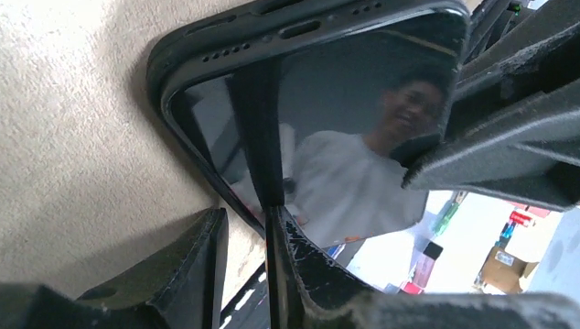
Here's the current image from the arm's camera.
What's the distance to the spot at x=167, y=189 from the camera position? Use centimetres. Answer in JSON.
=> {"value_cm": 12.2}
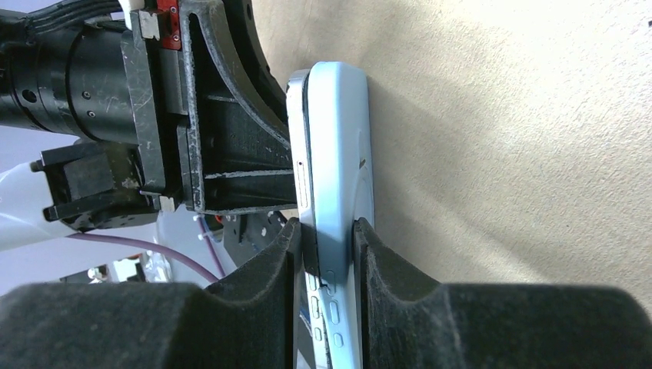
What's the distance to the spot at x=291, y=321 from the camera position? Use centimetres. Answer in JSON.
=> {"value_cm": 9.9}
